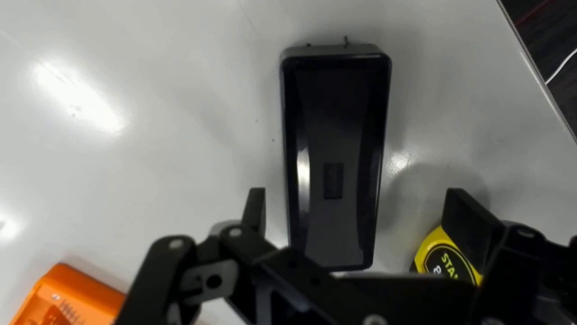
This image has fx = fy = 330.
Operator: Estimate the camera's range to the duster located at [333, 148]. Answer in centimeters. Leave out the unit.
Robot: 15.8
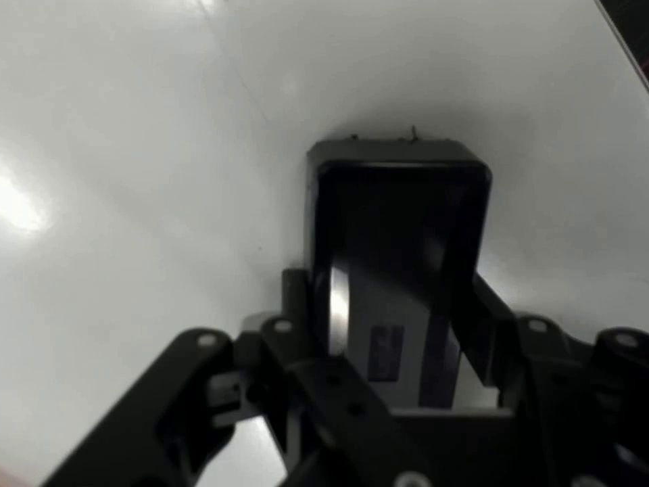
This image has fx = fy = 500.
Operator: Estimate the camera's range to the dark block located at [390, 223]. Answer in centimeters. Leave out the unit.
Robot: 14.1
